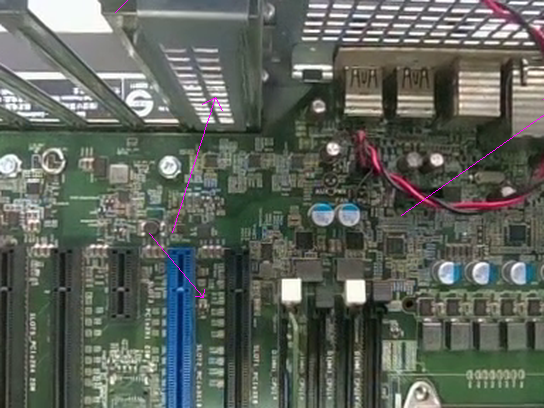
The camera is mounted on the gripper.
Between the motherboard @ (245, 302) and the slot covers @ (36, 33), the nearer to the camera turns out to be the slot covers.
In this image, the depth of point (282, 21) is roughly 15 cm.
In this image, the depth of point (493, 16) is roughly 15 cm.
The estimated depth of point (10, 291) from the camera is 19 cm.
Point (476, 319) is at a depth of 20 cm.
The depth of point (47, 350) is 20 cm.
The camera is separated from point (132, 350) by 20 cm.
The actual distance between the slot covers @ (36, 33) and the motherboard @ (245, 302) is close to 12 cm.
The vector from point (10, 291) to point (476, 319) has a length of 17 cm.
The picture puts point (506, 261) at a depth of 21 cm.
